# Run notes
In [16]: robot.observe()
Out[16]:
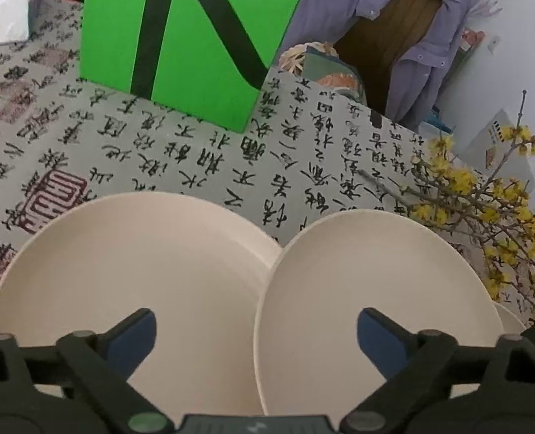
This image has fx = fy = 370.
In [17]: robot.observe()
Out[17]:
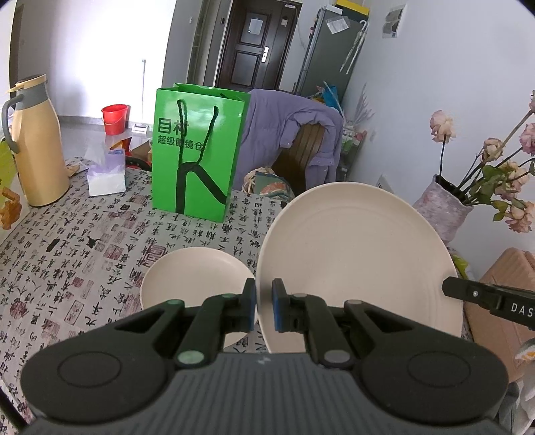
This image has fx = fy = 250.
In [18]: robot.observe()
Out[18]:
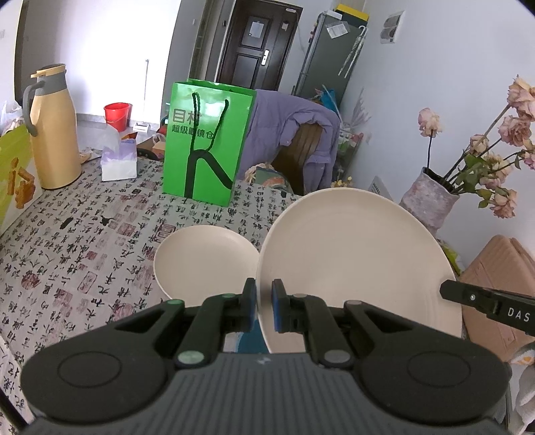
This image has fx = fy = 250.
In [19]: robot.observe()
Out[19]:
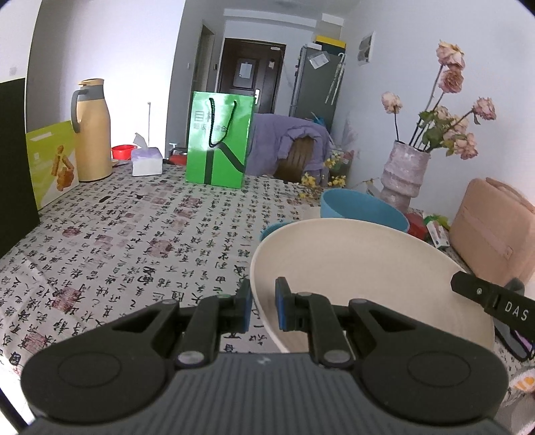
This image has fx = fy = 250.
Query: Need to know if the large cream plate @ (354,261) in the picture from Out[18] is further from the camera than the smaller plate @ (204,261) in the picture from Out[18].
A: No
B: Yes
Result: A
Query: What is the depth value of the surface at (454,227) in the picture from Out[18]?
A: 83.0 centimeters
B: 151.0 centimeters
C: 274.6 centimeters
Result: A
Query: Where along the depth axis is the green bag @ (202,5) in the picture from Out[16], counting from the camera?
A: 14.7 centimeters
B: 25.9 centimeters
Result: B
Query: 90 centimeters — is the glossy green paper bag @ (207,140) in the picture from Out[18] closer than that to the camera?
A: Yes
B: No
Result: A
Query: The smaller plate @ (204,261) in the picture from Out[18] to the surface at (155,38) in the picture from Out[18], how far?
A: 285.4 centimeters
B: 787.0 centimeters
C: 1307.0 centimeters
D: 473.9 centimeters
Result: A
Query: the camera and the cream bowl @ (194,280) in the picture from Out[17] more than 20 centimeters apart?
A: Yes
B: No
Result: A
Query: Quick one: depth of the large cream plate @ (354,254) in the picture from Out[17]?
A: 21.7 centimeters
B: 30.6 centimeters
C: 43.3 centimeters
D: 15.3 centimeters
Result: A
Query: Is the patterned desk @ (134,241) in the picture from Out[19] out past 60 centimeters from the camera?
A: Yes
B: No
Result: B
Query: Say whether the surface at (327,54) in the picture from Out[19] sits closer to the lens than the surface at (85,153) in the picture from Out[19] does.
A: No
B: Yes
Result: A
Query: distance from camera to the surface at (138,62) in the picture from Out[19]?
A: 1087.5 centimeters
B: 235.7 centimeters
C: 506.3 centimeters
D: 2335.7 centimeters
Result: B
